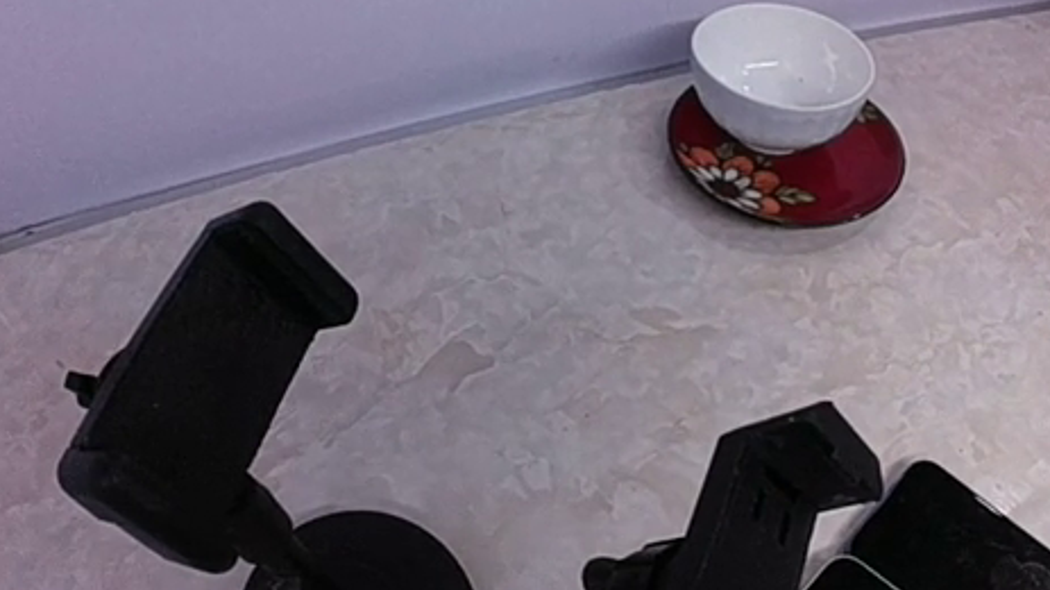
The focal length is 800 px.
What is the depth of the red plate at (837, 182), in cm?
52.4
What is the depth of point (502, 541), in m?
0.349
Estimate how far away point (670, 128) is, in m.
0.522
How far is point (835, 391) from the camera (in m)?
0.412
